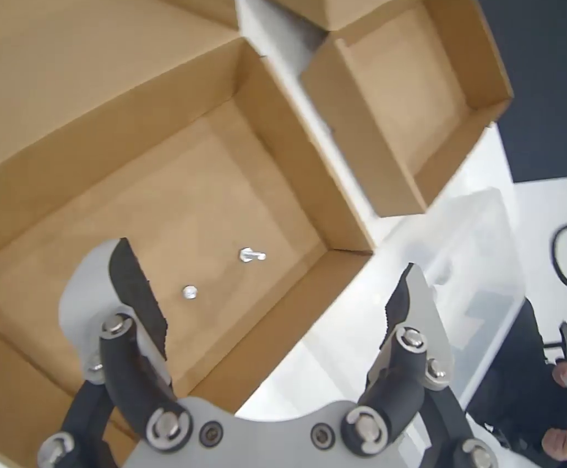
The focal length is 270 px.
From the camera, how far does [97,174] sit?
20.3 cm

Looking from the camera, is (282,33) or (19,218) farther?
(282,33)

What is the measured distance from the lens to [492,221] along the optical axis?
377 millimetres

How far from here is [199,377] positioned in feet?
0.809

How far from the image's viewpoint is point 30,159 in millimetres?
145

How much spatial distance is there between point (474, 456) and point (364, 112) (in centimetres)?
28.9

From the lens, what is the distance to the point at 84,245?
0.669 feet

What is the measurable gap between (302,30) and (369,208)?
0.232 meters

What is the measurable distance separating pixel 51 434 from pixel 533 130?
4.391 ft

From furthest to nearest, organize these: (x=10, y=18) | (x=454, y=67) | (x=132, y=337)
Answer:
(x=454, y=67), (x=10, y=18), (x=132, y=337)

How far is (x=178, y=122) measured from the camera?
0.234 metres

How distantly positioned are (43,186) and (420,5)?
0.574 m

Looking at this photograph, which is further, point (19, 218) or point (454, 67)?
point (454, 67)

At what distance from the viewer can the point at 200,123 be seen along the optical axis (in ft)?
0.835

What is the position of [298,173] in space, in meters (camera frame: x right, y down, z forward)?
(0.015, -0.063, 0.281)

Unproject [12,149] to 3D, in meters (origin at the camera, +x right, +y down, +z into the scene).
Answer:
(-0.157, -0.050, 0.137)

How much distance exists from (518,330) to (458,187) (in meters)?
0.996

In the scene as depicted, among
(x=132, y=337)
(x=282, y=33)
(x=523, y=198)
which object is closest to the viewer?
(x=132, y=337)

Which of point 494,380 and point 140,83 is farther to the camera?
point 494,380

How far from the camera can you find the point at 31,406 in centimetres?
15.7

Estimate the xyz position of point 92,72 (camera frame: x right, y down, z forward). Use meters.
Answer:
(-0.127, -0.109, 0.167)

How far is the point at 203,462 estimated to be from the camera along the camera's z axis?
49 millimetres

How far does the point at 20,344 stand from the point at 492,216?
54.4 cm
